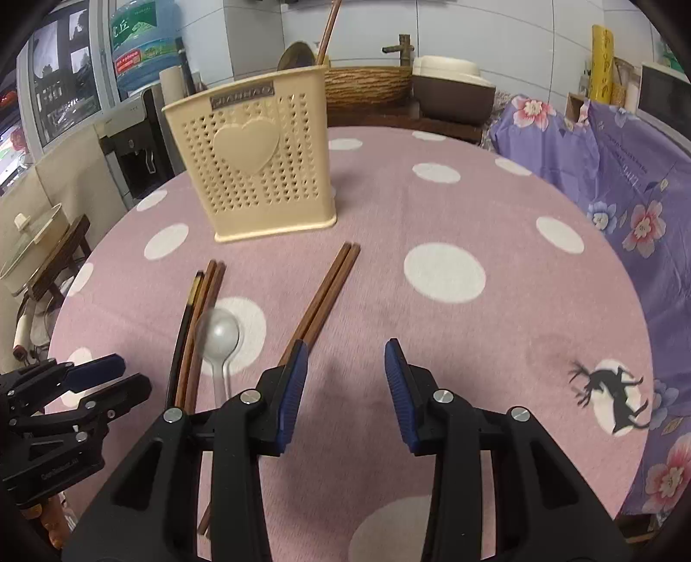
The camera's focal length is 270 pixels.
Camera-to-pixel (290, 327) range? [cm] -> 18.4 centimeters
How far back from the lens is pixel (531, 186)? [cm] -> 32.4 centimeters
What's the camera's distance to pixel (423, 117)? [cm] -> 61.4 centimeters
How distant is pixel (477, 333) from pixel (423, 117)? [cm] -> 66.7 centimeters
